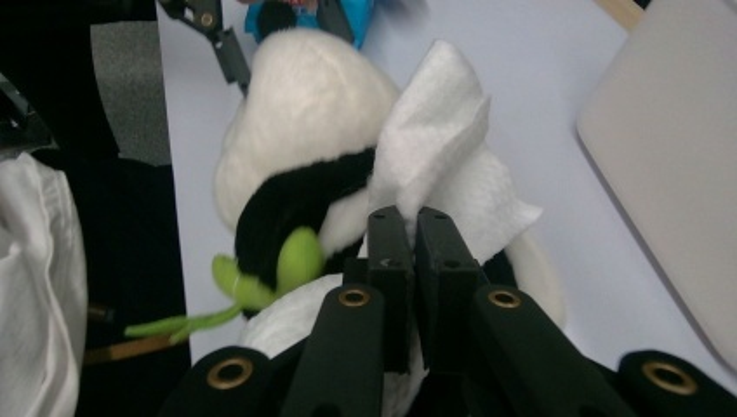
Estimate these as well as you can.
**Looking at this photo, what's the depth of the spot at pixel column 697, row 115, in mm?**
224 millimeters

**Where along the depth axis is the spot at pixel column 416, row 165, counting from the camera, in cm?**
11.6 centimeters

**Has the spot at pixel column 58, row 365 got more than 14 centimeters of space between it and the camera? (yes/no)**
Yes

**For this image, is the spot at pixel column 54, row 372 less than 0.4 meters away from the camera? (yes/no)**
Yes

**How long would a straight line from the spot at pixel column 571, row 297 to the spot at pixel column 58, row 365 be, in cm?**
35.8 centimeters

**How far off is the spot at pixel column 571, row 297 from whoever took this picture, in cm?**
25.8 centimeters

